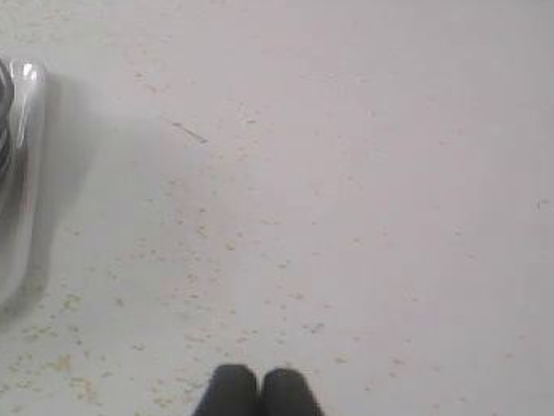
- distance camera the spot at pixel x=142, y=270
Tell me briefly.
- Close to 38.2 centimeters.
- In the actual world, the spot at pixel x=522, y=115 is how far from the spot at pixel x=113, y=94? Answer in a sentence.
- I get 27.1 centimeters.
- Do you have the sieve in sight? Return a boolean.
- False
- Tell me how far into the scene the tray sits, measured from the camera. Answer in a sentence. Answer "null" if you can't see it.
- It's 37.9 centimeters away.
